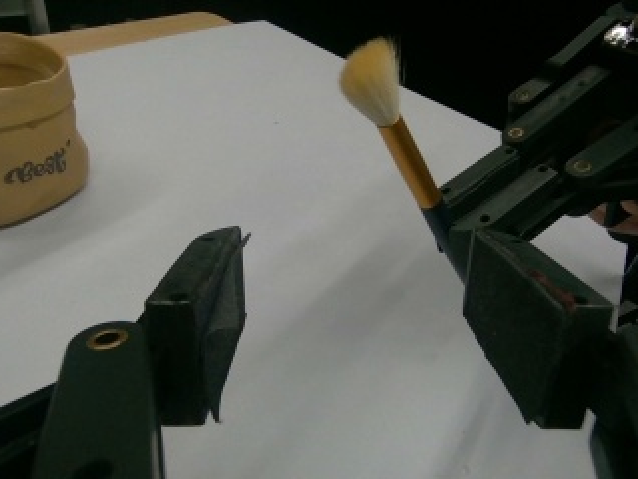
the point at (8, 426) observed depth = 5.9 centimetres
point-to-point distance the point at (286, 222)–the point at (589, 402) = 23.6 centimetres
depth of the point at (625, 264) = 34.2 centimetres
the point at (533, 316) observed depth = 7.4 centimetres
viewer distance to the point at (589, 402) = 7.0 centimetres
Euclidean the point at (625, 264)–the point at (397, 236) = 19.0 centimetres
